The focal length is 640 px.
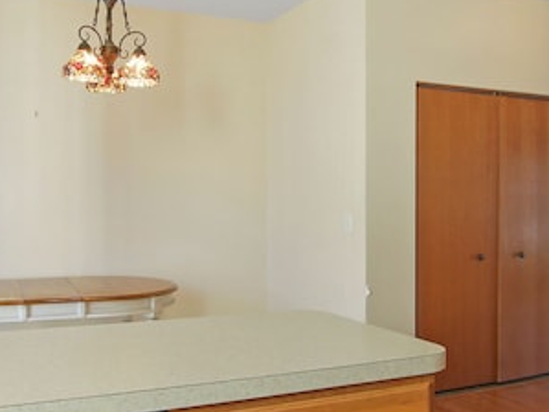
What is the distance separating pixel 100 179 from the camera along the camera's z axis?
4291 millimetres

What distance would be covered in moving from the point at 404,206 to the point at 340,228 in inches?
16.2

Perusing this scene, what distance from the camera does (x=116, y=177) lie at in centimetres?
434

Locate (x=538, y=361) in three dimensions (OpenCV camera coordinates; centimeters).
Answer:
(180, 106, 436)

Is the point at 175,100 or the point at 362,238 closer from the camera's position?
the point at 362,238

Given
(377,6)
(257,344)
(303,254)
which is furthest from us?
(303,254)

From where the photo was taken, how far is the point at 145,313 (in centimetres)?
348

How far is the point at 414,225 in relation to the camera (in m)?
3.84

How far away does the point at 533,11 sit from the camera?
424cm

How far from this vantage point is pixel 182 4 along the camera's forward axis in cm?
436

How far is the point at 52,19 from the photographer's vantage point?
4168 millimetres

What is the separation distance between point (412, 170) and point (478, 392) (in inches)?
58.9

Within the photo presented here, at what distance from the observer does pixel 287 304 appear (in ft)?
15.0

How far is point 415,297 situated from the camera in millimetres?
3854

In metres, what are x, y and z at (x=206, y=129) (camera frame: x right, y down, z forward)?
(-0.49, -0.55, 4.63)

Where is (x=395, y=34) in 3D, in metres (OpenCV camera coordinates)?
(0.71, -1.00, 3.73)

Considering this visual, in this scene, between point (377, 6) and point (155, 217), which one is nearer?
point (377, 6)

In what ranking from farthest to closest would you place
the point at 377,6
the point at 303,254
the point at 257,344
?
the point at 303,254 > the point at 377,6 > the point at 257,344

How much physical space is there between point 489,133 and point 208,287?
86.6 inches

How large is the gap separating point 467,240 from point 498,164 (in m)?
0.55

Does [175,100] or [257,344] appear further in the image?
[175,100]

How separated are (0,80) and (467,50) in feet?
9.67

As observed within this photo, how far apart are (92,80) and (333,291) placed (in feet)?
6.43
